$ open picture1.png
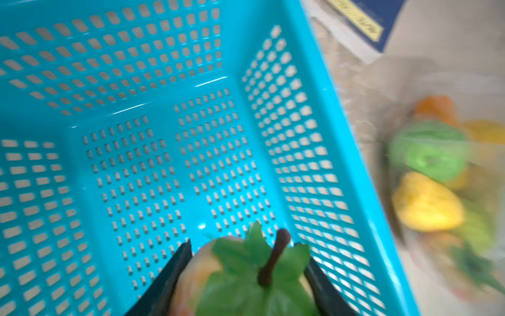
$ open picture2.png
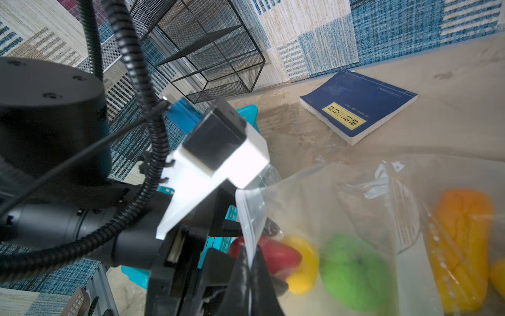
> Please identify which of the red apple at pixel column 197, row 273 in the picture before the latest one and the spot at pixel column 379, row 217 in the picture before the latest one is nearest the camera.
The closer one is the red apple at pixel column 197, row 273 in the picture before the latest one.
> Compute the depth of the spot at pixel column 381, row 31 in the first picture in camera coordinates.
It's roughly 0.246 m from the lens.
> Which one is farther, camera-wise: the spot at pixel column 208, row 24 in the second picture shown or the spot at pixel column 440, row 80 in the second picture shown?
The spot at pixel column 208, row 24 in the second picture shown is farther.
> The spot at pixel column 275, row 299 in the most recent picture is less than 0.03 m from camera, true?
No
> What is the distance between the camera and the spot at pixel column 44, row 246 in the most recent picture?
Roughly 0.117 m from the viewpoint.
